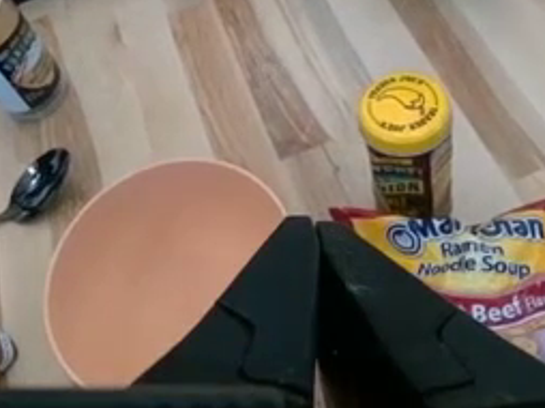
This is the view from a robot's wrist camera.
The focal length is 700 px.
How far off is the spoon from whoever took this picture?
0.520 metres.
Ignore everything else; how wide is the yellow-lidded spice jar at pixel (406, 106)?
0.044 metres.
Of the orange bowl and the yellow-lidded spice jar at pixel (406, 106), which lies nearer to the camera?
The yellow-lidded spice jar.
Using depth, how far is the orange bowl at pixel (161, 237) from the ramen soup packet at pixel (496, 265)?
0.208 metres.
